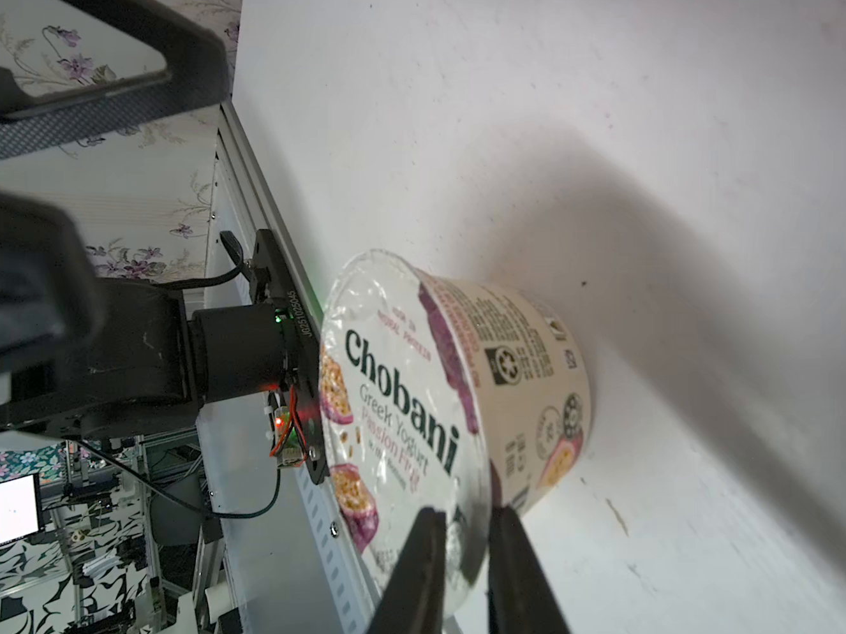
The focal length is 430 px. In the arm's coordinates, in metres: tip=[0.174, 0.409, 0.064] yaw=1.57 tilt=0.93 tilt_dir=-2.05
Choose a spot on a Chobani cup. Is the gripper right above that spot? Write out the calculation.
Chobani cup: pixel (455, 382)
Where the gripper would land: (454, 530)
Gap right in the picture ≈ 0.000 m
Gap up in the picture ≈ 0.031 m
Picture right, in the arm's axes = (cos(yaw), sin(yaw)) = (cos(1.57), sin(1.57)) = (0.001, 1.000)
Picture up, in the arm's axes = (-sin(yaw), cos(yaw)) = (-1.000, 0.001)
Move = gap right * picture right + gap up * picture up = 0.000 * (0.001, 1.000) + 0.031 * (-1.000, 0.001) = (-0.031, 0.000) m
New position = tip + move = (0.174, 0.409) + (-0.031, 0.000) = (0.143, 0.409) m
Distance to move = sqrt((-0.031)^2 + 0.000^2) = 0.031 m
Lined up (within 0.02 m)? 0.031 >= 0.02, so no
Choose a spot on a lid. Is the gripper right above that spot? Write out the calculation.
Lid: pixel (404, 435)
Where the gripper would land: (454, 530)
Gap right in the picture ≈ -0.021 m
Gap up in the picture ≈ 0.013 m
Picture right, in the arm's axes = (cos(yaw), sin(yaw)) = (cos(1.57), sin(1.57)) = (0.001, 1.000)
Picture up, in the arm's axes = (-sin(yaw), cos(yaw)) = (-1.000, 0.001)
Move = gap right * picture right + gap up * picture up = -0.021 * (0.001, 1.000) + 0.013 * (-1.000, 0.001) = (-0.013, -0.021) m
New position = tip + move = (0.174, 0.409) + (-0.013, -0.021) = (0.161, 0.388) m
Distance to move = sqrt((-0.013)^2 + (-0.021)^2) = 0.025 m
Lined up (within 0.02 m)? 0.025 >= 0.02, so no
